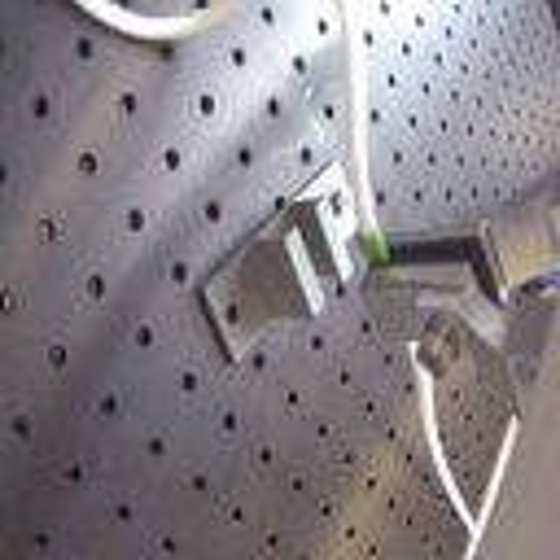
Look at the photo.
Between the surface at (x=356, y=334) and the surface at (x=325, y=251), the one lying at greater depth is the surface at (x=356, y=334).
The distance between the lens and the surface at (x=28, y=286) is 0.147 m.
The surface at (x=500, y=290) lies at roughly 0.114 m from the camera.
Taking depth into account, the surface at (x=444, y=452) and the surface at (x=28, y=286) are 0.265 m apart.
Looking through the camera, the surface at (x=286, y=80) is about 0.211 m away.
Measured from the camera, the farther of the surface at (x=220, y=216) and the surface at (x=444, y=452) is the surface at (x=444, y=452).
